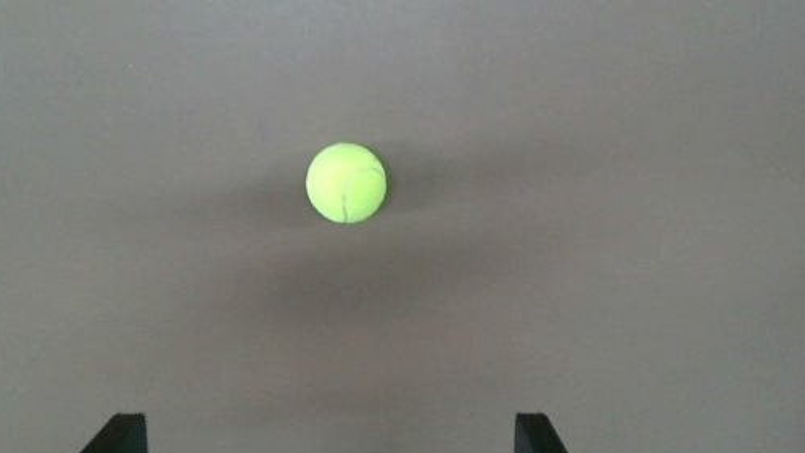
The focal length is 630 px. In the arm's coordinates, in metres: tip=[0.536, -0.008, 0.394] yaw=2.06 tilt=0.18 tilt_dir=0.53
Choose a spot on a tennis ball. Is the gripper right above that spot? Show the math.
Tennis ball: pixel (346, 173)
Going straight down, the gripper lands at: (355, 149)
Gap right in the image ≈ -0.006 m
Gap up in the image ≈ -0.016 m
Image right, in the arm's axes = (cos(yaw), sin(yaw)) = (cos(2.06), sin(2.06)) = (-0.470, 0.883)
Image up, in the arm's axes = (-sin(yaw), cos(yaw)) = (-0.883, -0.470)
Move = gap right × image right + gap up × image up = -0.006 × (-0.470, 0.883) + (-0.016) × (-0.883, -0.470) = (0.017, 0.002) m
New position = tip + move = (0.536, -0.008) + (0.017, 0.002) = (0.553, -0.006) m
Length of the move = √(0.017² + 0.002²) = 0.017 m
Lined up (within 0.02 m)? 0.017 < 0.02, so yes
